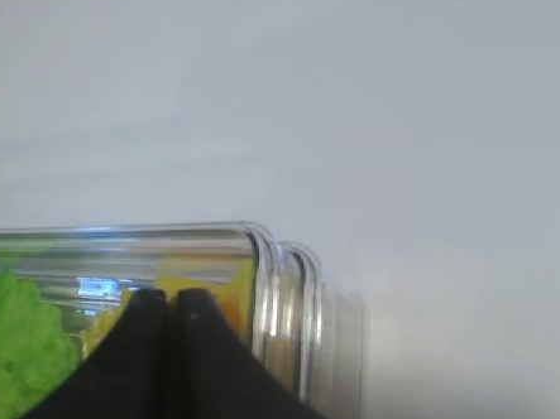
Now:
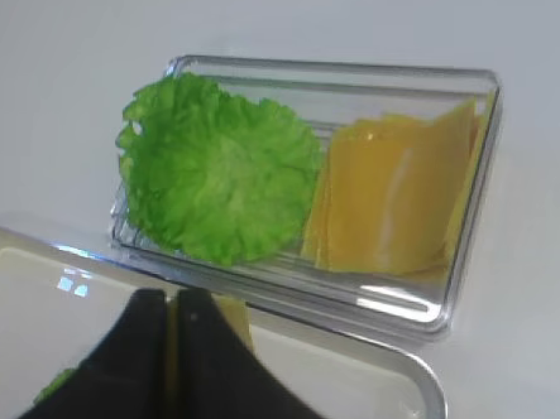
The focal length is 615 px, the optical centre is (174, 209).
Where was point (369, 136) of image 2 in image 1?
hidden
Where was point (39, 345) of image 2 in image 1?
out of view
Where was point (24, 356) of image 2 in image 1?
out of view
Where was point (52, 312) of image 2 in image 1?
out of view
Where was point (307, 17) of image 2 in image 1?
[89, 101]
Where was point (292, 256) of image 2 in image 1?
out of view
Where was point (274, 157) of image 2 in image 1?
[20, 375]
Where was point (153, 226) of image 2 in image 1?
out of view
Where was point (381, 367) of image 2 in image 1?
out of view
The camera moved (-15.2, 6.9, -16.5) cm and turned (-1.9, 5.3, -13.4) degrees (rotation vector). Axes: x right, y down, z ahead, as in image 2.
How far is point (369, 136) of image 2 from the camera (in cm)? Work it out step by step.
Same point in image 1: hidden, so can't triangulate
Depth by eye ≈ 35.7 cm
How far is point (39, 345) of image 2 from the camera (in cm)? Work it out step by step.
Same point in image 1: out of view, so can't triangulate
Depth by eye ≈ 45.8 cm
